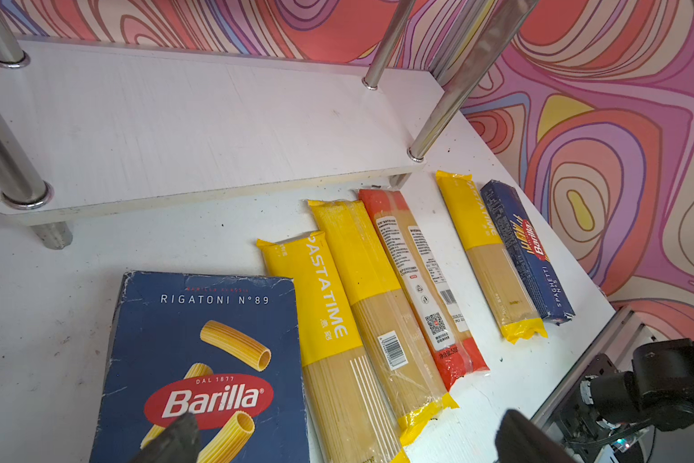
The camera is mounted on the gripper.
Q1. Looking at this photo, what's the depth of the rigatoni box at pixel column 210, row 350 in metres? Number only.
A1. 0.244

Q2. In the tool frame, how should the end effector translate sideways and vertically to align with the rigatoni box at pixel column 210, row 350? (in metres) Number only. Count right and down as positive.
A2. (-0.108, 0.083)

